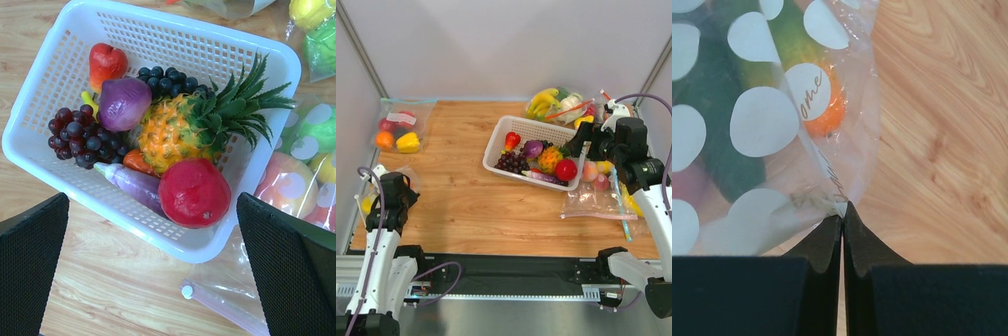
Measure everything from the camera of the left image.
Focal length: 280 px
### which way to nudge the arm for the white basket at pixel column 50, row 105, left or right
left

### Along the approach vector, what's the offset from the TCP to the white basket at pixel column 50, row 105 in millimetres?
273 mm

